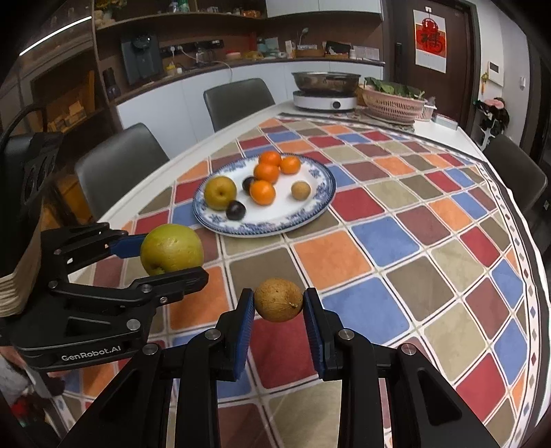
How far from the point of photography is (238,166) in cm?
37.2

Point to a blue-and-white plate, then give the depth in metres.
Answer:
(309, 215), 0.253 metres

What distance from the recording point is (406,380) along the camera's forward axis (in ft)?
0.155

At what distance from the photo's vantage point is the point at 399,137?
466 millimetres

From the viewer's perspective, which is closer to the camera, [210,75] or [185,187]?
[185,187]

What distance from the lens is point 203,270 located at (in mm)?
132

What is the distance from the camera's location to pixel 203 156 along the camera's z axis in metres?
0.457

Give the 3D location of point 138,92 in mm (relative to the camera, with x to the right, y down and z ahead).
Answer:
(-637, -660, 636)

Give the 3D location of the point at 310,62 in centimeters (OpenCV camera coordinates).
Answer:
(27.7, -152.5, 137.0)

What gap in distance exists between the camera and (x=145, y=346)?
0.200 feet

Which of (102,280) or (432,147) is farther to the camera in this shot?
(432,147)

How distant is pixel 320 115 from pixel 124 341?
0.742 metres

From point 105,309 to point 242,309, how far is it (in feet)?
0.241

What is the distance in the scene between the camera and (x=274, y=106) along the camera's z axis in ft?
2.544

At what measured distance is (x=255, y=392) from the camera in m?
0.138

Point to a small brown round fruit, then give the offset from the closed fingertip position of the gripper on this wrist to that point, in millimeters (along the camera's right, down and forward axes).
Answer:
[278,299], offset (-1, -5, -24)

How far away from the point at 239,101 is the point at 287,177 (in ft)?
2.328

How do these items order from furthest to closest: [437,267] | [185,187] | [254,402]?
[185,187], [437,267], [254,402]

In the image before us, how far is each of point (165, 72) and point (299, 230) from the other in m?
1.509
